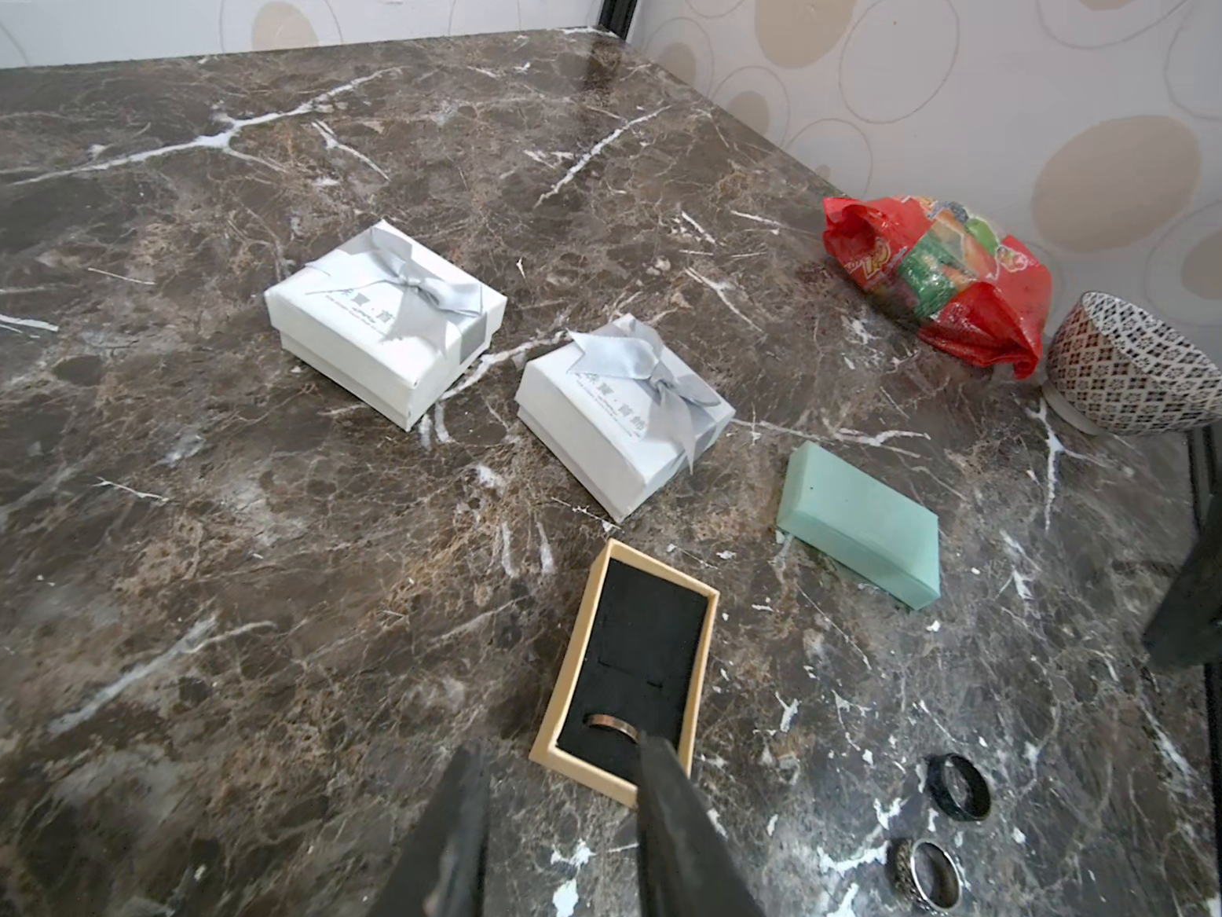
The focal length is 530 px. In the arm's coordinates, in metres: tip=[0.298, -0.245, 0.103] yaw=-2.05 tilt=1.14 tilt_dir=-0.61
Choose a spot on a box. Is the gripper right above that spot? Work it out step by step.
Box: at (332, 325)
Going straight down, the gripper lands at: (481, 827)
Gap right in the picture ≈ -0.080 m
Gap up in the picture ≈ 0.157 m
Picture right, in the arm's axes = (cos(yaw), sin(yaw)) = (cos(-2.05), sin(-2.05)) = (-0.461, -0.887)
Picture up, in the arm's axes = (-sin(yaw), cos(yaw)) = (0.887, -0.461)
Move = gap right × picture right + gap up × picture up = -0.080 × (-0.461, -0.887) + 0.157 × (0.887, -0.461) = (0.176, -0.001) m
Target = tip + move = (0.298, -0.245) + (0.176, -0.001) = (0.474, -0.246) m
Length of the move = √(0.176² + (-0.001)²) = 0.176 m
Lined up (within 0.02 m)? 0.176 ≥ 0.02, so no
